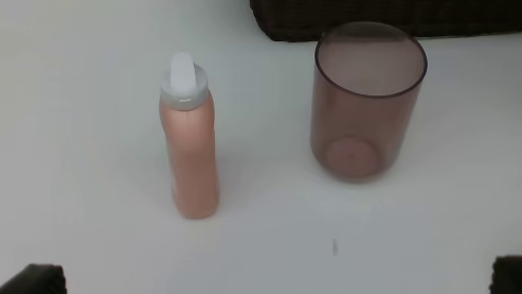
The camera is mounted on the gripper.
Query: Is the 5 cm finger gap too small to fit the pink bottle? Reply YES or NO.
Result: NO.
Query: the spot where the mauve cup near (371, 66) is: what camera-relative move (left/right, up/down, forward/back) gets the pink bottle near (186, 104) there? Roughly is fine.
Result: 12 cm right, 3 cm up, 7 cm forward.
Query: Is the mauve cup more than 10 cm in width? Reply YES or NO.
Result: NO.
